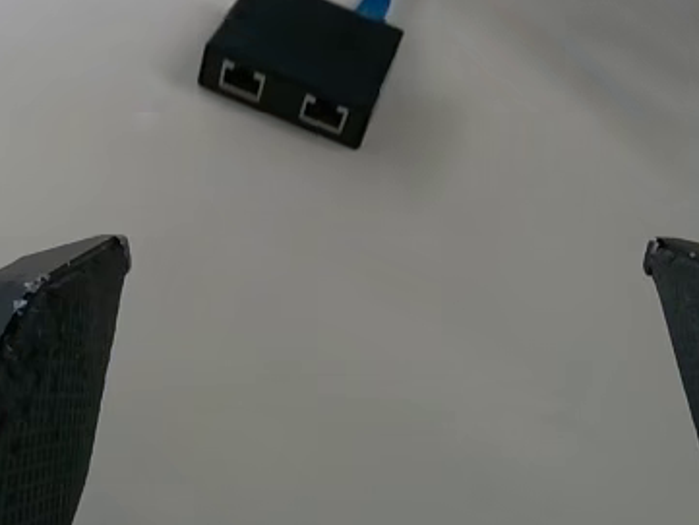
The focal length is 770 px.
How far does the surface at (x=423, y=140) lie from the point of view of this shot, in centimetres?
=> That's 23.2 cm.
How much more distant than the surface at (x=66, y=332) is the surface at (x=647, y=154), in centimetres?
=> Estimated 17.5 cm.
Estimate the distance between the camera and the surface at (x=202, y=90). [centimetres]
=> Roughly 22.7 cm from the viewpoint.
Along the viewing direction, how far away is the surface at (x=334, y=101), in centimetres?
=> I'd say 22.0 cm.
